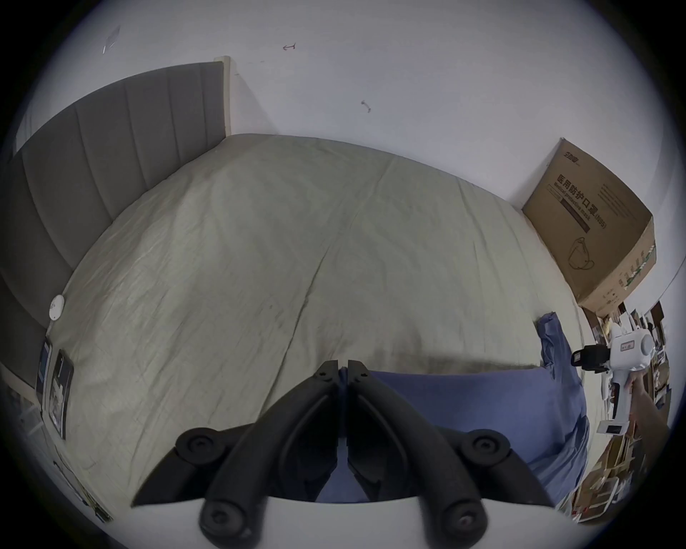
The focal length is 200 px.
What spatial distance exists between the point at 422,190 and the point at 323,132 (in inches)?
19.45

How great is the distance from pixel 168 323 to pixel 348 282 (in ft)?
0.808

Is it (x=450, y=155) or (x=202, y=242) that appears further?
(x=450, y=155)

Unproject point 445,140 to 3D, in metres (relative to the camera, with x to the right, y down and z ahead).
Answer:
(0.419, -0.552, 0.644)

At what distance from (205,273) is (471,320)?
0.401 metres

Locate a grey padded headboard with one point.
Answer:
(110, 149)

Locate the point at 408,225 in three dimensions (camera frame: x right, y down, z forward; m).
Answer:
(0.132, -0.101, 0.389)

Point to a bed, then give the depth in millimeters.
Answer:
(259, 241), 295 millimeters

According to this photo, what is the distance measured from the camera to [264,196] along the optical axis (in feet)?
1.228

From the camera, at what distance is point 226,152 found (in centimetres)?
53.1

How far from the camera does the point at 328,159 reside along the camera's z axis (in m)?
0.549

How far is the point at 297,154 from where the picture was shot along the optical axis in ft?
1.791

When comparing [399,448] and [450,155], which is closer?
[399,448]

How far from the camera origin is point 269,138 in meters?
0.654

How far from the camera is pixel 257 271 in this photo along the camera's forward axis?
0.261 m

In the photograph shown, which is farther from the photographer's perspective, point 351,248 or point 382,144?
point 382,144

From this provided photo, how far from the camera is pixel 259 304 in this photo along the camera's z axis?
233 millimetres

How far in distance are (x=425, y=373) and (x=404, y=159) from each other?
0.764 metres

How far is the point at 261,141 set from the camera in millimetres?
619
